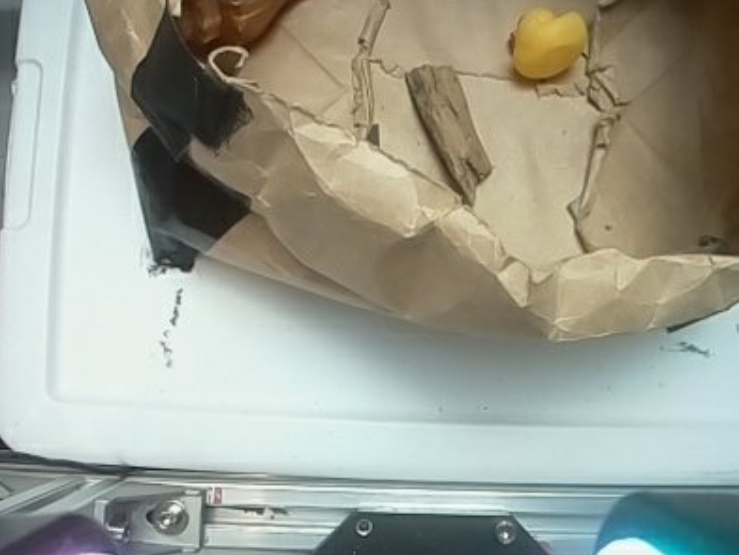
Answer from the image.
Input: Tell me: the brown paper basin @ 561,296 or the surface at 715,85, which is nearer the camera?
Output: the brown paper basin @ 561,296
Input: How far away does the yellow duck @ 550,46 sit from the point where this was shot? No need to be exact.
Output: 28 cm
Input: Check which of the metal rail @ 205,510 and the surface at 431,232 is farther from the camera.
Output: the metal rail @ 205,510
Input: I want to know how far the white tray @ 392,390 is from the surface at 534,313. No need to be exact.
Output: 12 cm
